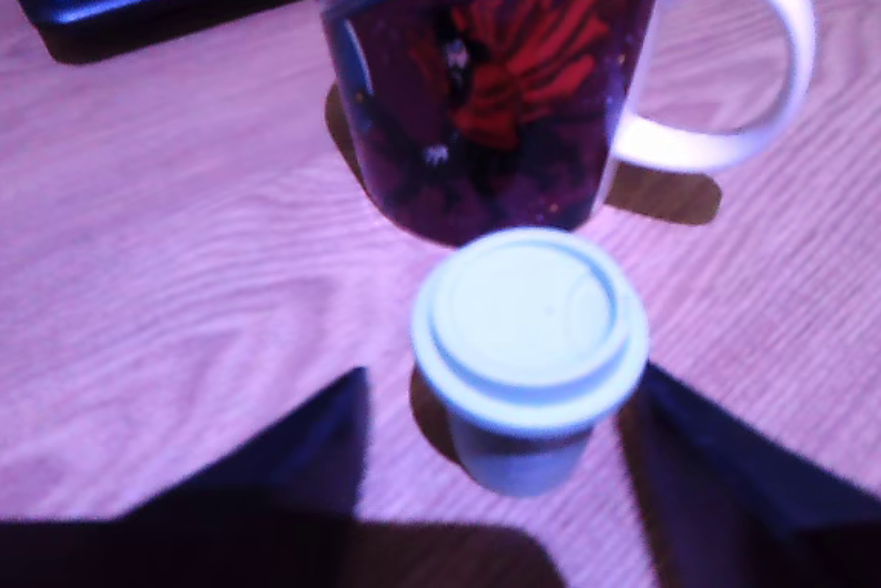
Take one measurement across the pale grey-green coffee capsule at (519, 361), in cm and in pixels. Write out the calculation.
Real span ≈ 3.5 cm
Edge pixels: (437, 404), (639, 300)
Span in the image = √((639 - 437)² + (404 - 300)²) = 227 px
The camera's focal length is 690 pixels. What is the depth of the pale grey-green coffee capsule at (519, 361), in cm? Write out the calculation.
Depth = focal length · real span / span in the image = 690 · 3.5 / 227 = 10.6 cm
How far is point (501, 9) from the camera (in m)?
0.118
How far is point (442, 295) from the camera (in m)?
0.105
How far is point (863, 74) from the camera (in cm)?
22.5
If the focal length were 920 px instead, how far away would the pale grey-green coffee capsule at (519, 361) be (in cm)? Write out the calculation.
Depth = focal length · real span / span in the image = 920 · 3.5 / 227 = 14.2 cm
